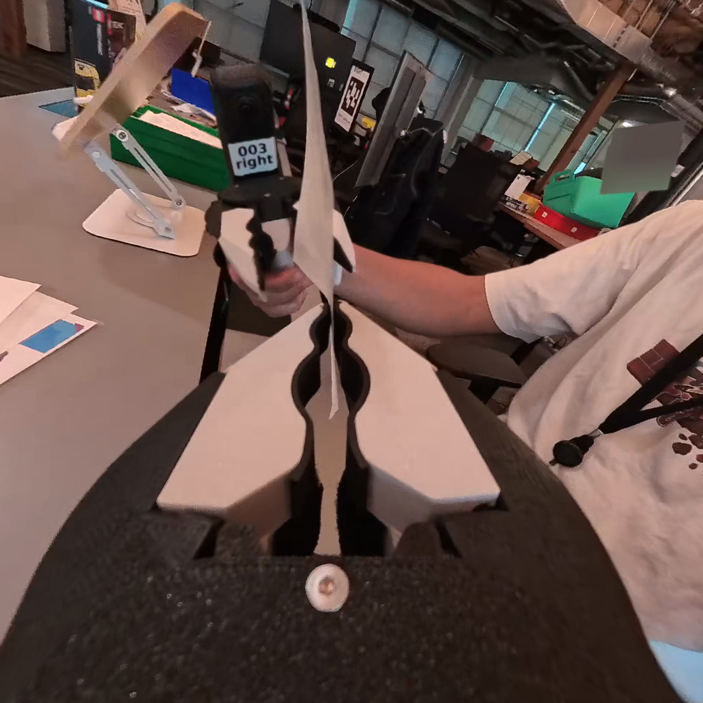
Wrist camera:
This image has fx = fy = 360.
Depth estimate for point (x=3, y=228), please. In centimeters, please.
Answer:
Roughly 45.7cm from the viewpoint.
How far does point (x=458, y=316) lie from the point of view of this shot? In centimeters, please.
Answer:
Estimated at 56.0cm.
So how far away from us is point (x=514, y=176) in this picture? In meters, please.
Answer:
Close to 2.274m.
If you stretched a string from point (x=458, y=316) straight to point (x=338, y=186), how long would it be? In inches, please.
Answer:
About 45.6in.
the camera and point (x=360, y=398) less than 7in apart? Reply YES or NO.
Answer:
YES
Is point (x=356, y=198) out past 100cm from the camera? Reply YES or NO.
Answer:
YES
